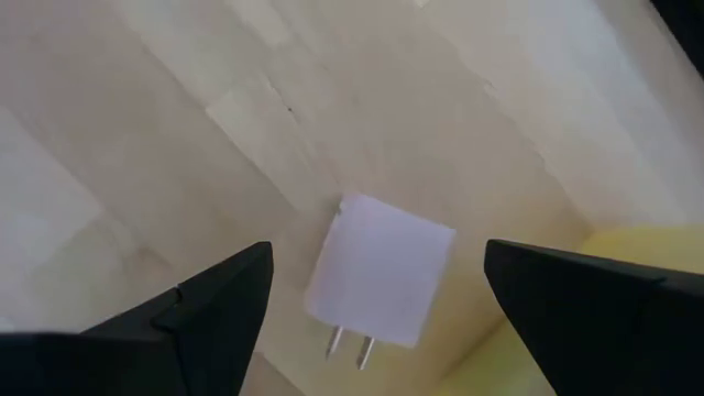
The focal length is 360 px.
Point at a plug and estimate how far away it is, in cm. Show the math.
Position in the image: (380, 270)
Opposite edges: (316, 265), (431, 307)
Apparent span = √((431 − 316)² + (307 − 265)²) = 122 px
True span ≈ 5.2 cm
Depth = focal length × true span / apparent span = 360 × 5.2 / 122 = 15.3 cm
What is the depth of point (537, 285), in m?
0.083
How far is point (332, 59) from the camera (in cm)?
14.1
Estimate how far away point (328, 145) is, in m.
0.141
